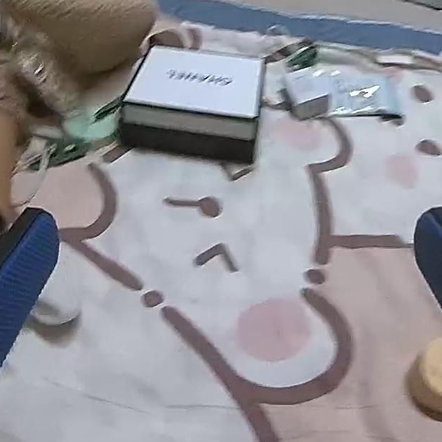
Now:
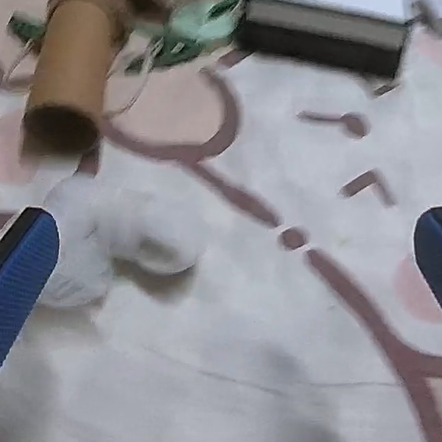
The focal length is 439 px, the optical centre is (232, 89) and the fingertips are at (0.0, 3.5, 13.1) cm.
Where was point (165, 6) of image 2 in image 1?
[58, 112]
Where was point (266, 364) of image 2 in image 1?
[132, 391]
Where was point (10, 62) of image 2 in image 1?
out of view
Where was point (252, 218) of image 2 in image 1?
[120, 284]
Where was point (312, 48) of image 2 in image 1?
[180, 142]
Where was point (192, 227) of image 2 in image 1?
[74, 291]
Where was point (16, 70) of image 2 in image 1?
out of view
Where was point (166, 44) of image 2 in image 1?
[60, 145]
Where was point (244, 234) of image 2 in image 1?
[115, 295]
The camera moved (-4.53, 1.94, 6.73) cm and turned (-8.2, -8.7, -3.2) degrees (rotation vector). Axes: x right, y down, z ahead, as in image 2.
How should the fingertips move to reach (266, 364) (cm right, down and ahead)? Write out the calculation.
Match in image 1: (132, 391)
Lens distortion: too large to triangulate
Estimated depth ≈ 15.2 cm
Right of the camera ≈ 1.3 cm
Down from the camera ≈ 11.1 cm
Offset = (right, down, depth) - fingertips = (1.3, 11.1, 15.2) - (0.0, 3.5, 13.1) = (1.3, 7.6, 2.1) cm
Between the fingers? no
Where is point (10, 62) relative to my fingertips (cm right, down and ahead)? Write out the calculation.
Match in image 1: out of view, so can't triangulate
Estimated depth ≈ 26.3 cm
Right of the camera ≈ -14.7 cm
Down from the camera ≈ -1.8 cm
Offset = (right, down, depth) - fingertips = (-14.7, -1.8, 26.3) - (0.0, 3.5, 13.1) = (-14.7, -5.3, 13.2) cm
Between the fingers? no
